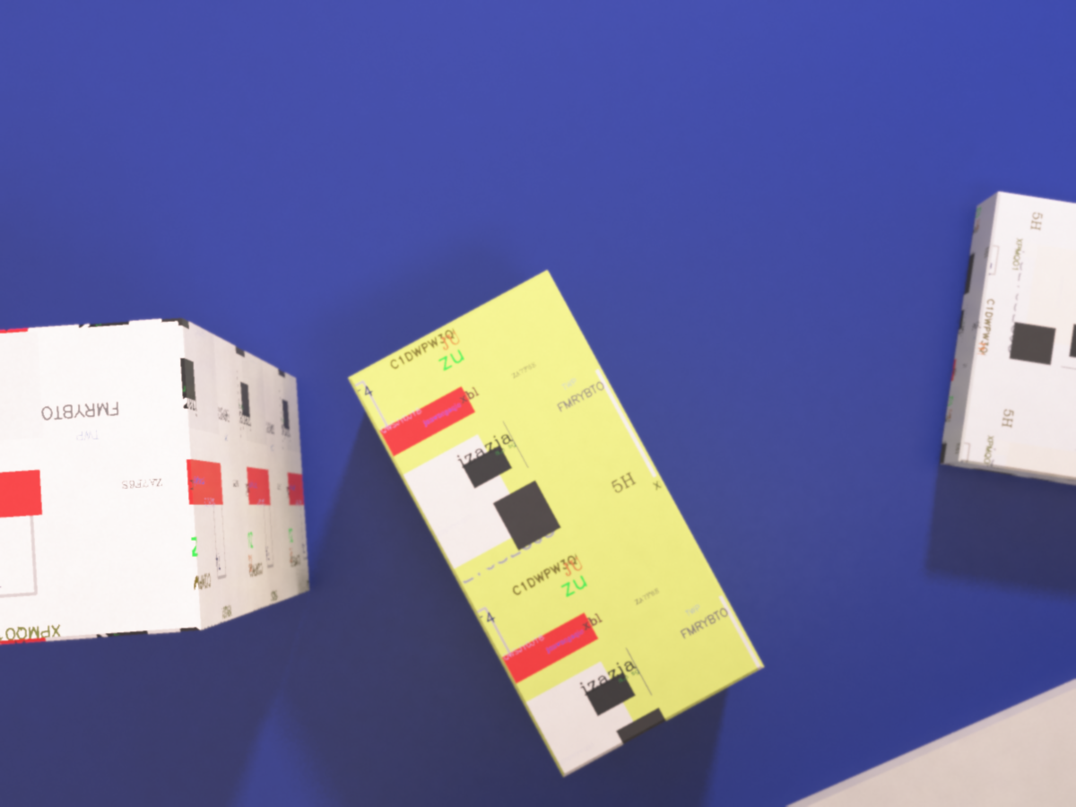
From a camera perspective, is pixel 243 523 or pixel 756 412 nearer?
pixel 243 523

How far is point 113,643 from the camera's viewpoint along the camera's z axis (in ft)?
2.05

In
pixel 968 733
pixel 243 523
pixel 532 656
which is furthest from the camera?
pixel 968 733

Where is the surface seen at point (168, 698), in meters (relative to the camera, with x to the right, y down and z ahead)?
(-0.115, 0.092, 0.623)

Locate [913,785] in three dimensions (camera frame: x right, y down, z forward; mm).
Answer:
(114, 116, 608)

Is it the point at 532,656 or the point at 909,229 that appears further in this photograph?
the point at 909,229

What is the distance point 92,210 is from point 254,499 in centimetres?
15.8

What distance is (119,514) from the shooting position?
1.390 feet

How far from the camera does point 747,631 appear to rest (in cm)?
62.4

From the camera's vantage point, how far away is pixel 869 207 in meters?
0.63

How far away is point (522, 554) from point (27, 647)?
17.5 cm

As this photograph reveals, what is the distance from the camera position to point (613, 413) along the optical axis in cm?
55.0

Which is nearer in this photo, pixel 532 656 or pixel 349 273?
pixel 532 656

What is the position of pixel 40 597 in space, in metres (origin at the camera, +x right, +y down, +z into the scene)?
(-0.105, 0.041, 0.423)

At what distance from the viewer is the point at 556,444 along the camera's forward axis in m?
0.55

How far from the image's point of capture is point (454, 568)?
0.55m

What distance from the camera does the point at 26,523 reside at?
1.389 ft

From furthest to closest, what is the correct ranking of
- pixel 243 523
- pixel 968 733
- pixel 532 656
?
pixel 968 733 → pixel 532 656 → pixel 243 523

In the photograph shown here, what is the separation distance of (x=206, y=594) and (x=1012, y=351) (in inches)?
10.84

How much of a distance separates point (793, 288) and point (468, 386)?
13.1cm

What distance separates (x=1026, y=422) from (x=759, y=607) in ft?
0.33

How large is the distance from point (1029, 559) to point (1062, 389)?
59mm

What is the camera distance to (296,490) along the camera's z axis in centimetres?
60.8
